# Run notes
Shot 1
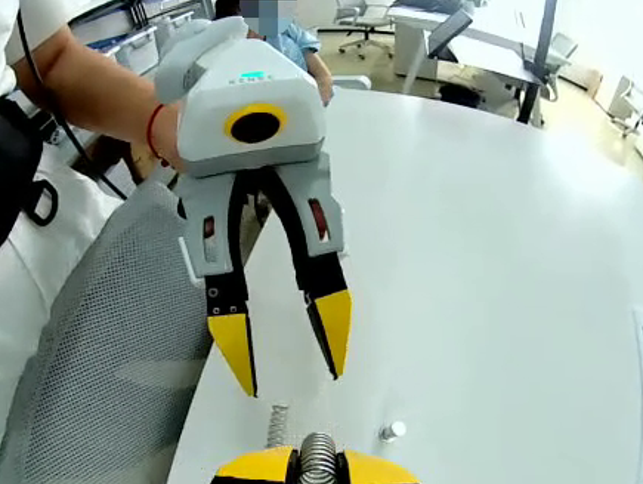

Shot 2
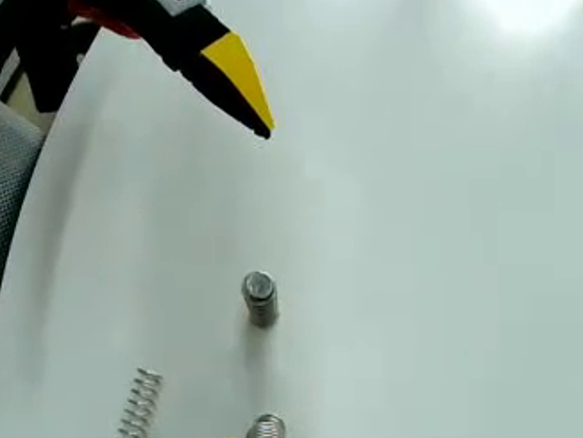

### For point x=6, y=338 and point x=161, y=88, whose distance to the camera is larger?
point x=161, y=88

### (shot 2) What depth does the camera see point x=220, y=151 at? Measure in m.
0.27

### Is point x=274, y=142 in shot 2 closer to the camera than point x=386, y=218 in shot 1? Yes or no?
yes

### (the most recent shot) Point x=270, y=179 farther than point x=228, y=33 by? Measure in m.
0.11

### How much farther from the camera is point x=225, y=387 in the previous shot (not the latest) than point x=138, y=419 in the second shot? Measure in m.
0.09

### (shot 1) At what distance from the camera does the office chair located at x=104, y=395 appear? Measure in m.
0.22

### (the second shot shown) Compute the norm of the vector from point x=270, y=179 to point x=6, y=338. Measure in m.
0.22

